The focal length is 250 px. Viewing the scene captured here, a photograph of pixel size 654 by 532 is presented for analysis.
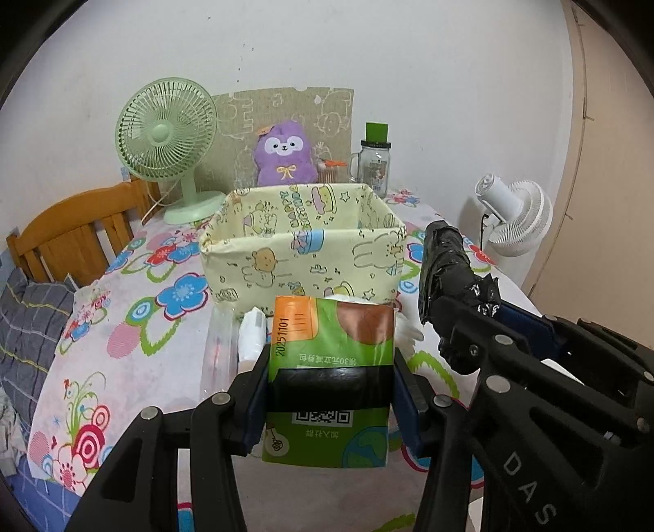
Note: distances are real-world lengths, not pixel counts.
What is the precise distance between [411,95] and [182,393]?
0.83m

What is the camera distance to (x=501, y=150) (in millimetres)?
674

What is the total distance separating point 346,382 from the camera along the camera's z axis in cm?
9.4

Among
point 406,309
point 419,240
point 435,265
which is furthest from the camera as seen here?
point 419,240

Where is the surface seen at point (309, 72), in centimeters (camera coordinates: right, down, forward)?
(-5.1, -54.9, 47.1)

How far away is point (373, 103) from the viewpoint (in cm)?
55.2

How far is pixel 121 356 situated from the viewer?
0.685ft

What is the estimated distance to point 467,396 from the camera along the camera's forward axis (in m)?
0.19

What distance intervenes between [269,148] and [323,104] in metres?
0.20

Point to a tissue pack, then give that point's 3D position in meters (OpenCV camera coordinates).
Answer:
(331, 368), at (0.001, 0.032, 0.095)

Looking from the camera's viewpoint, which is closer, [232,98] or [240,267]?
[240,267]

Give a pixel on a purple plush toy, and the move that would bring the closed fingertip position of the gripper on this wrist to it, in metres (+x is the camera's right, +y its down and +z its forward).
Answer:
(283, 157), offset (-0.102, -0.325, 0.378)

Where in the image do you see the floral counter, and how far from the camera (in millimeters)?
(135,360), 208 millimeters

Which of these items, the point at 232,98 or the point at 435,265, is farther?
the point at 232,98

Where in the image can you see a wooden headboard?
(73, 233)

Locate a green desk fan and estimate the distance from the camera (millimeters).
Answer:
(165,136), 323 millimeters

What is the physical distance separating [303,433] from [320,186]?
0.31 meters

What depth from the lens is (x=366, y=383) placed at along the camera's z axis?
9.4 centimetres

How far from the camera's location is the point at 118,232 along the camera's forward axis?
57.0 cm

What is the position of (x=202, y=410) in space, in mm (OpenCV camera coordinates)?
(-41, 40, 67)

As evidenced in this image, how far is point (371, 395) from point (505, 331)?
5.8 centimetres

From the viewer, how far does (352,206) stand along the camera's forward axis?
35.0 cm
